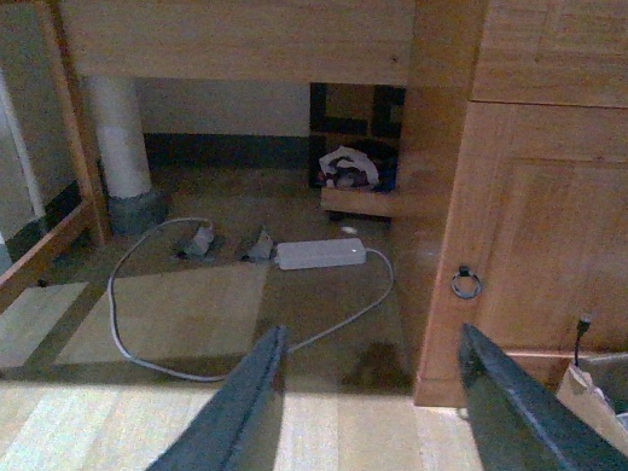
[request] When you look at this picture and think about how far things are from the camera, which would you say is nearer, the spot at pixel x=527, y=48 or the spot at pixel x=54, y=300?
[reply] The spot at pixel x=527, y=48
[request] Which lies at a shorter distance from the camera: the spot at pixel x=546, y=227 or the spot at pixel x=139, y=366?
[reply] The spot at pixel x=546, y=227
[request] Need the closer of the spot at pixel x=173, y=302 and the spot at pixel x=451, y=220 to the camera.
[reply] The spot at pixel x=451, y=220
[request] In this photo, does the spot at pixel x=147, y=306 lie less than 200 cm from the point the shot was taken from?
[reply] Yes
